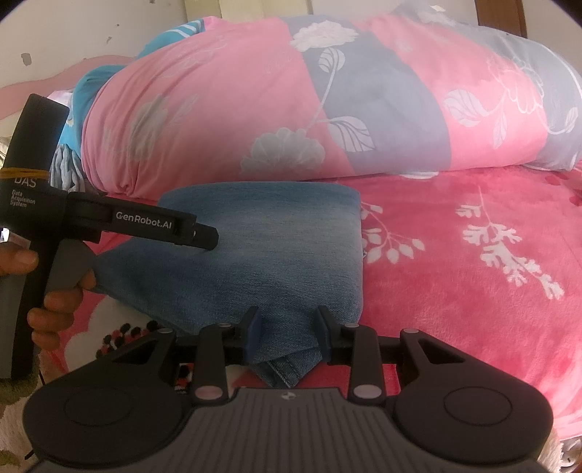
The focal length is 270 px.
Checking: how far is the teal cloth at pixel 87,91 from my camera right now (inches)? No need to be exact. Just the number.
13
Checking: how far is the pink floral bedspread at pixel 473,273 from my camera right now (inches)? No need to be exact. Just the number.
7
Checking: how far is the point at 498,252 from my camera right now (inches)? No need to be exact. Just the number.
8
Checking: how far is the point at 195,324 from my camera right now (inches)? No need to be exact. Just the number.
6
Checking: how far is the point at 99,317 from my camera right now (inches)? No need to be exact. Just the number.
8
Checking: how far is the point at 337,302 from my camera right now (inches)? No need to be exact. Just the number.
7
